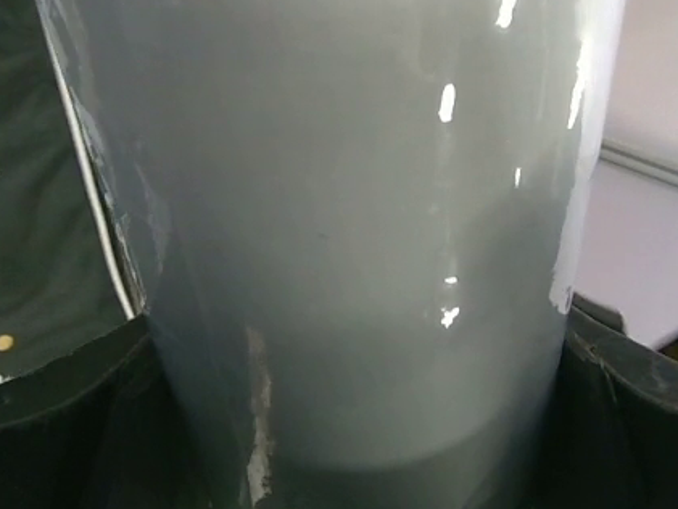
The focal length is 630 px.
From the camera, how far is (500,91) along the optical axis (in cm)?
5.9

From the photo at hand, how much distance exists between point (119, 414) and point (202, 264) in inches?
0.94

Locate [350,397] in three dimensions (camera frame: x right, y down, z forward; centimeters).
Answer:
(0.1, 1.7, 7.7)

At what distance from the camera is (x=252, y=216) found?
0.212ft

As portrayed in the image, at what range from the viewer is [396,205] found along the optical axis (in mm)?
63

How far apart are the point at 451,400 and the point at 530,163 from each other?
0.104ft

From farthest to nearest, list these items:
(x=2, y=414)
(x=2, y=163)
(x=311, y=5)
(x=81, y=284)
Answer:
(x=81, y=284)
(x=2, y=163)
(x=2, y=414)
(x=311, y=5)

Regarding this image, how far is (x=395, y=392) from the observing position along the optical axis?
0.077 meters

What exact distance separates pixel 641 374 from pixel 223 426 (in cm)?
5.6

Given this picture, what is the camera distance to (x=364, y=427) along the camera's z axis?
3.15 inches

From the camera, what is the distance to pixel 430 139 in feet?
0.195

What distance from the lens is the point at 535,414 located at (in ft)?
0.303

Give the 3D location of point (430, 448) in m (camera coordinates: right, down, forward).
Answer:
(0.012, 0.025, 0.084)

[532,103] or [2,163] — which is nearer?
[532,103]

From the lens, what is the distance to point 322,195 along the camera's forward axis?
62 mm

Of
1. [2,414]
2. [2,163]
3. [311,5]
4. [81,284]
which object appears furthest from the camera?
[81,284]

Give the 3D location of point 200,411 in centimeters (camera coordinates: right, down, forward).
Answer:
(-1.9, 2.2, 9.1)

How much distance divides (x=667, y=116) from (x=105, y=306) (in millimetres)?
821

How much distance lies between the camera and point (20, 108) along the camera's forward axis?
0.289 meters

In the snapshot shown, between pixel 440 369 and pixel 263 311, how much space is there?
22 millimetres

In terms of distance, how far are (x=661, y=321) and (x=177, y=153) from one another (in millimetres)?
982

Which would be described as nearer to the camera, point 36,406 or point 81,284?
point 36,406

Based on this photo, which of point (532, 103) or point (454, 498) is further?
point (454, 498)
